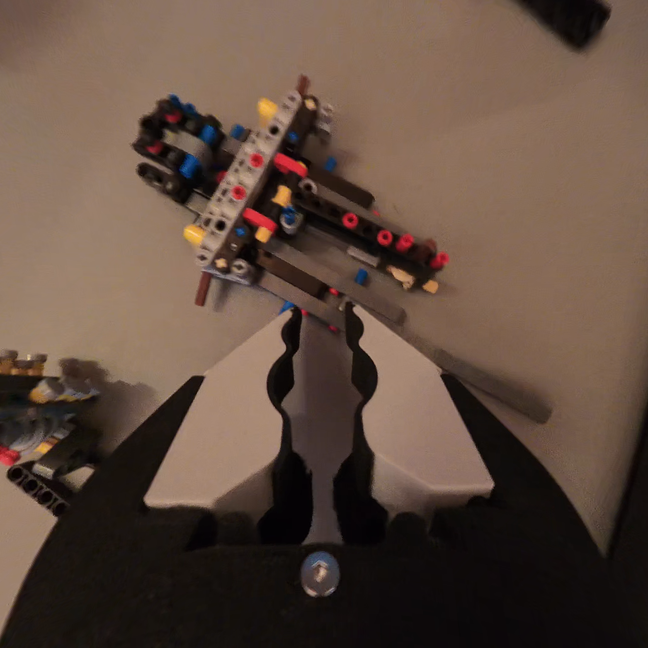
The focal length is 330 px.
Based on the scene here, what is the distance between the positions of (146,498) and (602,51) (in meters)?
0.32

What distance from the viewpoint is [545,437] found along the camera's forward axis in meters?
0.17

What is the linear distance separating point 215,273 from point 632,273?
22.3cm

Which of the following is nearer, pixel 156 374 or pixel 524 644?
pixel 524 644

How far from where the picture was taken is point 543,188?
0.19 m

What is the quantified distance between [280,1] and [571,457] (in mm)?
291

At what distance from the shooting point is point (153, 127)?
0.15 meters

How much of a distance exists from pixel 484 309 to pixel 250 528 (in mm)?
159

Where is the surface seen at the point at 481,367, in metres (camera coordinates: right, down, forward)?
(0.081, 0.023, 0.170)

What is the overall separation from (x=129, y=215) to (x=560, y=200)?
230mm

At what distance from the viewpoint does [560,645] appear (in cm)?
4.0

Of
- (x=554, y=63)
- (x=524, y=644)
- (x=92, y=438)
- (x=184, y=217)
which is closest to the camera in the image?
(x=524, y=644)

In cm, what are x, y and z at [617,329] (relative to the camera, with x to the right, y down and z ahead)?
(15.9, 0.4, 17.9)

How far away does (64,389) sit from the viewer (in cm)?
12.3

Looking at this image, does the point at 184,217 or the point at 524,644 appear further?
the point at 184,217

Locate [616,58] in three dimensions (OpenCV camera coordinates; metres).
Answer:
(0.176, -0.158, 0.208)

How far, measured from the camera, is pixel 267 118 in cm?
15.7

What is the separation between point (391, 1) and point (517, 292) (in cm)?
18.2

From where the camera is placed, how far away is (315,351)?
0.544ft

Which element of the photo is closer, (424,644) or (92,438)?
(424,644)

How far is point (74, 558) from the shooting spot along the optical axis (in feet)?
0.17

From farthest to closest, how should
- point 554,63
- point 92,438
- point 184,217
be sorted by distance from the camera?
point 554,63
point 184,217
point 92,438

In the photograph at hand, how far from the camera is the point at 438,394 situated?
0.286ft
